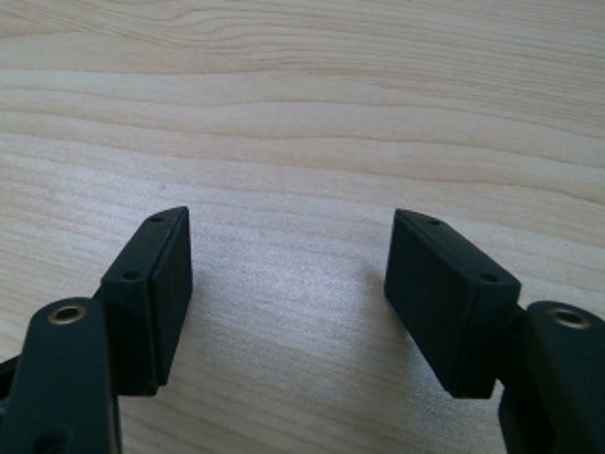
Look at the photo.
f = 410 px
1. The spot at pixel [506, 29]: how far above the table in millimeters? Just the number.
0
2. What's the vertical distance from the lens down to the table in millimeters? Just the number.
109
